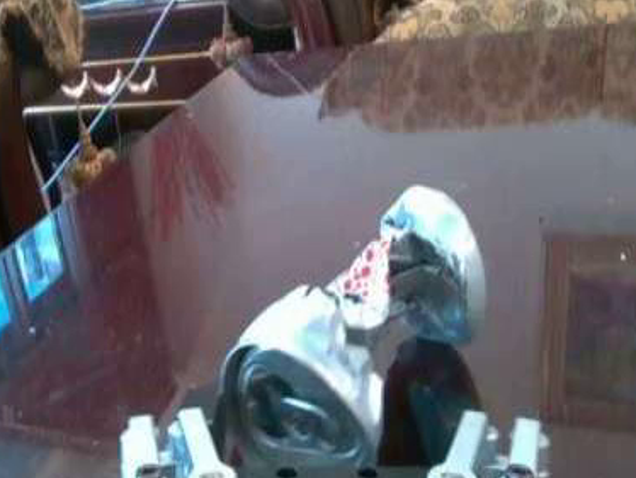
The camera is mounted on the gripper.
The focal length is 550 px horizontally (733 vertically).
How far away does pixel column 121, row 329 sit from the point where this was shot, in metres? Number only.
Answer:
0.281
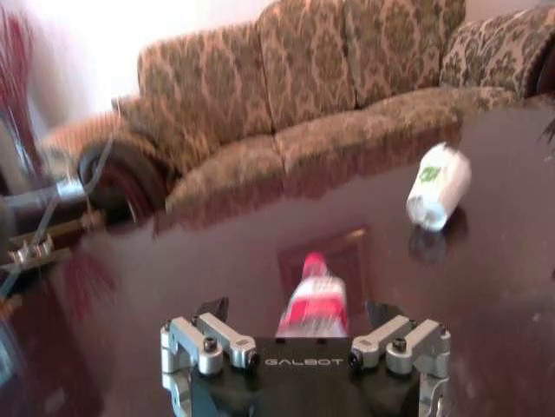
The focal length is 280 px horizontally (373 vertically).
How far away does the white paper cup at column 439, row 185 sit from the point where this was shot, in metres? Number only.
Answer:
0.423
